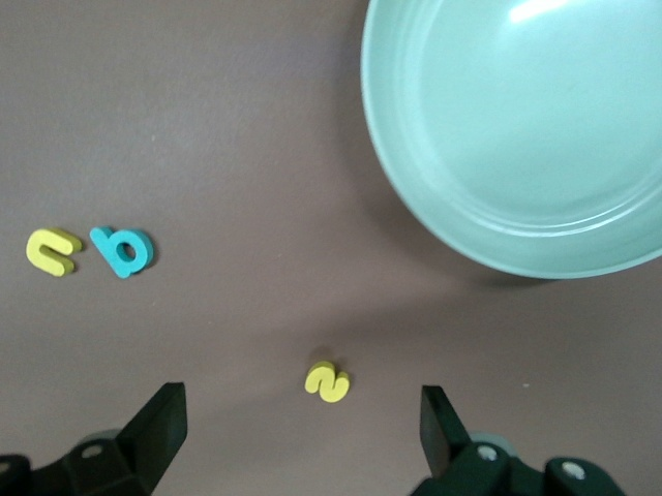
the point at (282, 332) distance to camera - 0.24 m.
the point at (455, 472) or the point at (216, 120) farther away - The point at (216, 120).
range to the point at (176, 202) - 0.22 m.
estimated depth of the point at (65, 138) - 0.22 m.
